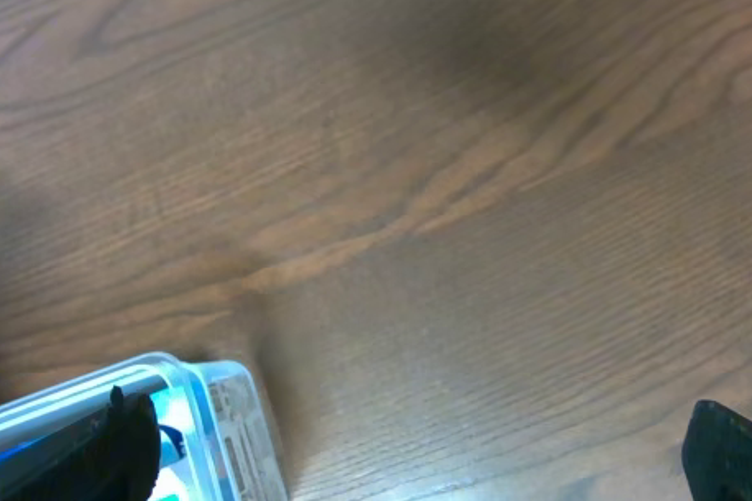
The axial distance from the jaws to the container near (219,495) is 13.0 centimetres.
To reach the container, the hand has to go left.
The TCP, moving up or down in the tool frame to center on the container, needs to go 16.9 centimetres down.
